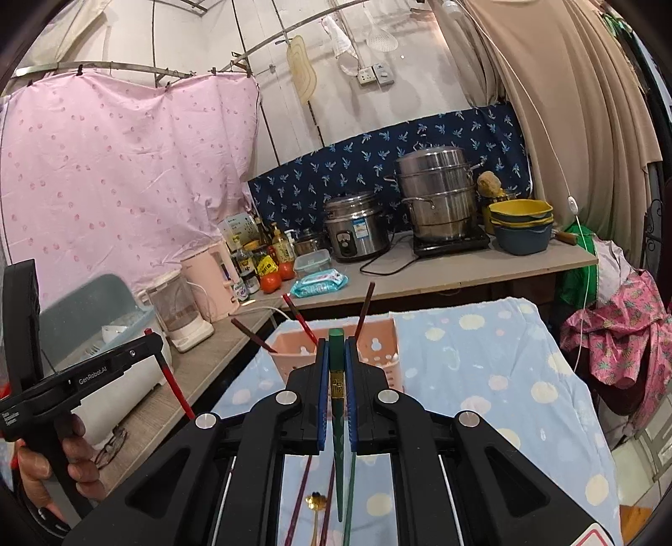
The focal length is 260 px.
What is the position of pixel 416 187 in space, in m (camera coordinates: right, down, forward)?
(0.264, -0.322, 0.813)

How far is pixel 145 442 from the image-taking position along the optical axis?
0.332 metres

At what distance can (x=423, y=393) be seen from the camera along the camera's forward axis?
1.287ft

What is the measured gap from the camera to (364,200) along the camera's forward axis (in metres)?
0.993

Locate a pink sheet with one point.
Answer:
(104,176)

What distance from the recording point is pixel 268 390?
1.630 feet

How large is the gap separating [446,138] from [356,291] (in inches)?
32.75

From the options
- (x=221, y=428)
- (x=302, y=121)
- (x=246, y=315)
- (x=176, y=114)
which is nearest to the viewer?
(x=221, y=428)

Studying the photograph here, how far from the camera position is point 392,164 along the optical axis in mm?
1116

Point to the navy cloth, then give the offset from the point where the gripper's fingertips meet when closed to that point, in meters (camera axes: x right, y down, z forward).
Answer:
(379, 168), offset (0.194, -0.574, 1.010)

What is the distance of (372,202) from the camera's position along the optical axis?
3.337 ft

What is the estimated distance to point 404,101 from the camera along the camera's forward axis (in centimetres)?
105.5

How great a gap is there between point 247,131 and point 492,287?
140.4cm

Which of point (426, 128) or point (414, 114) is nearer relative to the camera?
point (426, 128)

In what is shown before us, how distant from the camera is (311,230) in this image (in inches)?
53.11

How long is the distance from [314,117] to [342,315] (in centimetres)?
107.8

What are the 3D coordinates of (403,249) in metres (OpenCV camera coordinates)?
(0.272, -0.136, 1.055)

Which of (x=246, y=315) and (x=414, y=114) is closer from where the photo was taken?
(x=246, y=315)

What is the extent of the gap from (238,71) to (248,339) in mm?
1422
